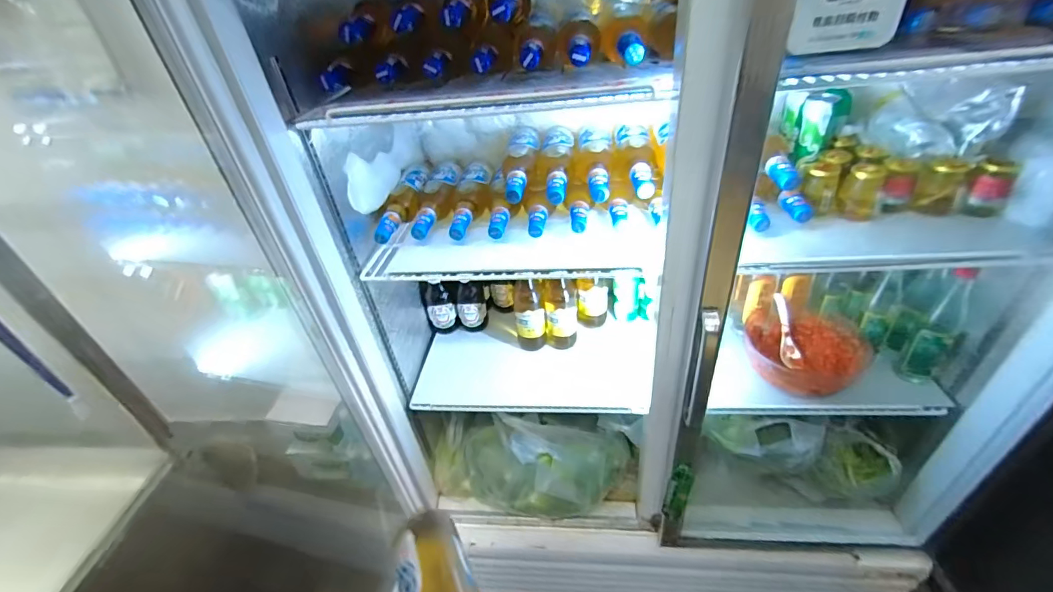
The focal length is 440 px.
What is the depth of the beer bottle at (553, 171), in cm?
83.1
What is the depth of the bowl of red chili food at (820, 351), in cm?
89.8
